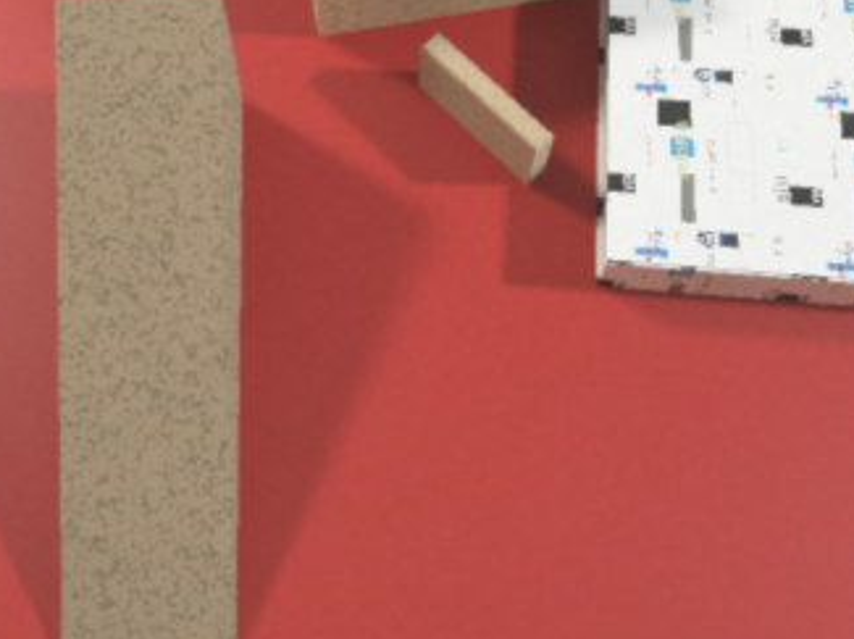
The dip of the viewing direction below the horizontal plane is 71°.
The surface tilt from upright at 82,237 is 71°.
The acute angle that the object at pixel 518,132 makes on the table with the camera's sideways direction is 46°.
